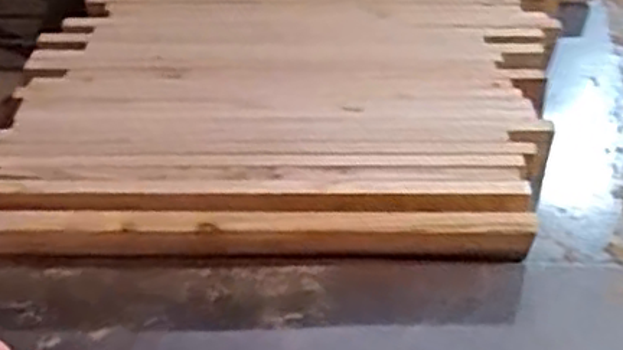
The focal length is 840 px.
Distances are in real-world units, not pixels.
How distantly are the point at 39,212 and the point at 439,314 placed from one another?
0.35m

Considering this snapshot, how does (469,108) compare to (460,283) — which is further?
(469,108)

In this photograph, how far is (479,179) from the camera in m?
0.73

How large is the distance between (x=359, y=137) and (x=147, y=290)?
0.24 metres

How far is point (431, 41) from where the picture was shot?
3.097 feet

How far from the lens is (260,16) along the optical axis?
1031 millimetres

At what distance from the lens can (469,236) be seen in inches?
27.50

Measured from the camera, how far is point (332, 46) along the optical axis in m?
0.96

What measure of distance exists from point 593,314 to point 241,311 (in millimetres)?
288

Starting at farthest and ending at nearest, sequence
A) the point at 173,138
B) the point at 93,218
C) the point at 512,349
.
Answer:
1. the point at 173,138
2. the point at 93,218
3. the point at 512,349

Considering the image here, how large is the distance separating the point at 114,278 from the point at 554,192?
41.9cm

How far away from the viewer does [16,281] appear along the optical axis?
72.3cm

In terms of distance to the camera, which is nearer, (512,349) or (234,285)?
(512,349)

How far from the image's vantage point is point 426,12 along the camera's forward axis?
3.252ft

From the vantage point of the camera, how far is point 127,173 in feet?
2.47

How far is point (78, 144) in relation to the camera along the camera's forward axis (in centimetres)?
79.3

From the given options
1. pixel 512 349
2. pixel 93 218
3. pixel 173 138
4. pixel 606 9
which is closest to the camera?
pixel 512 349

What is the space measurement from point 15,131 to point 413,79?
0.40 meters

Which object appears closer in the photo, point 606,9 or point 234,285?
point 234,285

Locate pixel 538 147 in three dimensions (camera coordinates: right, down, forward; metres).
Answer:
(0.209, -0.025, 0.769)

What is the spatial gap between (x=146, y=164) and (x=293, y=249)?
15.8 cm

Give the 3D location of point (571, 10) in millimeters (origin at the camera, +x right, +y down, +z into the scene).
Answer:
(357, -225, 1152)

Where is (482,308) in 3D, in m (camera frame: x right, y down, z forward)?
(0.139, 0.109, 0.675)
